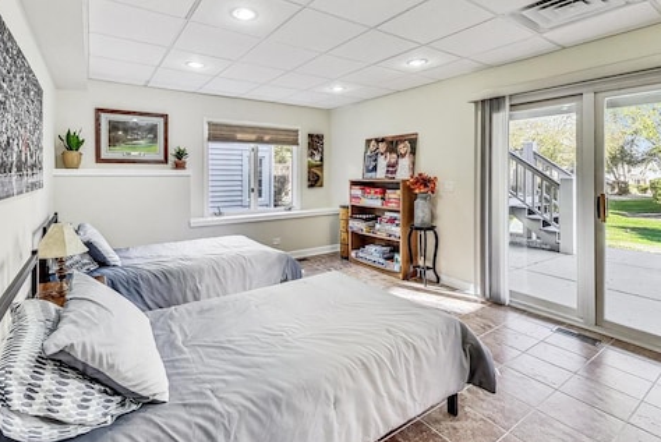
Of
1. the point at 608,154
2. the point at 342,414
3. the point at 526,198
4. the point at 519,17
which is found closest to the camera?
the point at 342,414

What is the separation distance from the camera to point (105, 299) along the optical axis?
149cm

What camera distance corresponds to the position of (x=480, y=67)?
3820 mm

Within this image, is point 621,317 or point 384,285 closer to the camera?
point 621,317

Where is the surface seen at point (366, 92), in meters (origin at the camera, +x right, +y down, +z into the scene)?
(0.47, -1.81, 4.82)

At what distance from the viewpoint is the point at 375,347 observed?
1.73m

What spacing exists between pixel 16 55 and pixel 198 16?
3.92 feet

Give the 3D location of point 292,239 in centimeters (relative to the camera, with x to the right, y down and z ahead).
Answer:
(-64, 27, 553)

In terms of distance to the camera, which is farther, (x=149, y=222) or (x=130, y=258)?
(x=149, y=222)

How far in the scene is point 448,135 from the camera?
14.1 feet

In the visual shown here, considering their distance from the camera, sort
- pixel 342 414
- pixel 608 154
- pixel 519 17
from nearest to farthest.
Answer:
pixel 342 414 < pixel 519 17 < pixel 608 154

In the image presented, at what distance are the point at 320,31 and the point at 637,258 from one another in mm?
3254

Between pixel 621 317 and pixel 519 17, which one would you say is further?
pixel 621 317

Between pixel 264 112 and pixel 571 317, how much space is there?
4467 mm

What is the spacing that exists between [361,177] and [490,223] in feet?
6.96

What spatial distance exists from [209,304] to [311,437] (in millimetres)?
1022

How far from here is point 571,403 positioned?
237cm

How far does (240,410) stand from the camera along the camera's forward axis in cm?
128

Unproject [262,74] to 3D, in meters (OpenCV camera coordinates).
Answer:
(-0.79, -1.68, 3.81)

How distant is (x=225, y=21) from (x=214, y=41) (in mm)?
404

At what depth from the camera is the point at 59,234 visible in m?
1.97

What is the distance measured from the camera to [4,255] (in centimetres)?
154

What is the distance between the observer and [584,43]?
318 cm
